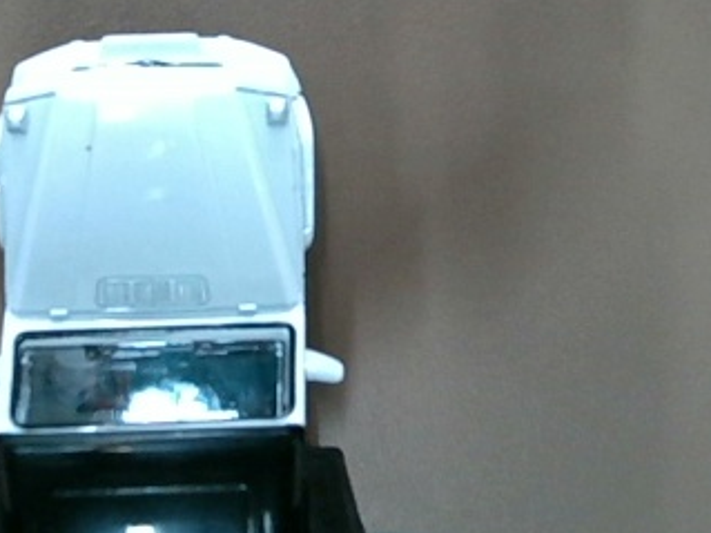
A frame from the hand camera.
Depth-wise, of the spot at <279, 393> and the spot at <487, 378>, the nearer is the spot at <279, 393>.
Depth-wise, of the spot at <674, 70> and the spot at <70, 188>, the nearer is the spot at <70, 188>.
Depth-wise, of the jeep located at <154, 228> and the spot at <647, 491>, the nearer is the jeep located at <154, 228>.
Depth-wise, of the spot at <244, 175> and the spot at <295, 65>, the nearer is the spot at <244, 175>.
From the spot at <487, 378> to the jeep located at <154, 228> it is 8.2 centimetres.
